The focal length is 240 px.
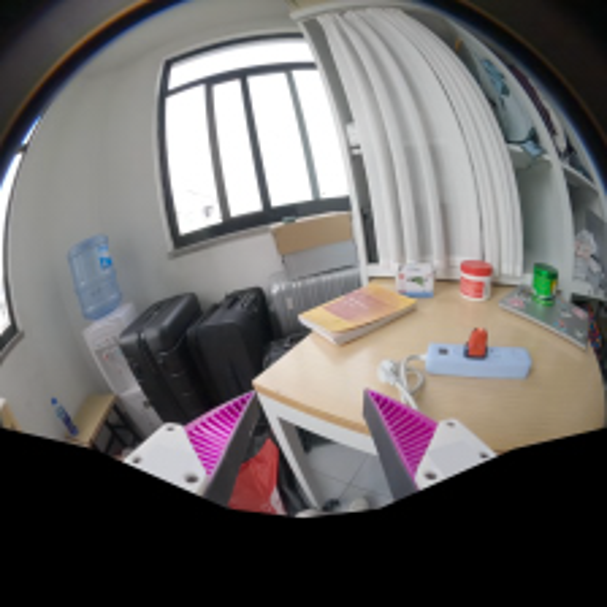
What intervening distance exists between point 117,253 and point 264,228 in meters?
0.910

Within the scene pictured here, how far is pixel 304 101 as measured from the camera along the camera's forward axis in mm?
1091

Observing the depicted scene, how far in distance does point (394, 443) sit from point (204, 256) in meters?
1.241

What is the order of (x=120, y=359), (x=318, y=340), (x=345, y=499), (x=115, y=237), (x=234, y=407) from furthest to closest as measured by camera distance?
(x=115, y=237) > (x=120, y=359) > (x=345, y=499) > (x=318, y=340) > (x=234, y=407)

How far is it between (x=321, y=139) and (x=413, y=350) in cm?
134.0

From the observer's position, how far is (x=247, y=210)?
124.4cm

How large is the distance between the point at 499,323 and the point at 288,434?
50.6 centimetres

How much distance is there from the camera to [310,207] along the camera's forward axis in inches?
49.90

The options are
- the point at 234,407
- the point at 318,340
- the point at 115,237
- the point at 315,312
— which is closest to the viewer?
the point at 234,407

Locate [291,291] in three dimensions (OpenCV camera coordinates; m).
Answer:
(-0.052, -0.048, 0.981)

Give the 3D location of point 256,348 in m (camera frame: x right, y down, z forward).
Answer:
(-0.186, 0.176, 0.900)

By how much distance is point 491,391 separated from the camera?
0.774 feet

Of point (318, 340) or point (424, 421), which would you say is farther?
point (318, 340)

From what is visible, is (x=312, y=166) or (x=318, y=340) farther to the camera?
(x=312, y=166)

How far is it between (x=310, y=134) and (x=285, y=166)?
276 millimetres

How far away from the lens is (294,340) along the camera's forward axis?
3.096 ft

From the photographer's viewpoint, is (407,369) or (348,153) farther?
(348,153)

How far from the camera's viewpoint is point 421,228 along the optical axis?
603mm

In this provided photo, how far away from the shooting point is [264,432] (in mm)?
889

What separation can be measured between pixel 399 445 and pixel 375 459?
3.216ft

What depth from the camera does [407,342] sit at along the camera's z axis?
0.411m

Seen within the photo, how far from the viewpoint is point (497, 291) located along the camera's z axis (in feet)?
1.648

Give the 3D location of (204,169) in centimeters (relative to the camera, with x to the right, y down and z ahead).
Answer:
(-57.8, -77.6, 112.9)
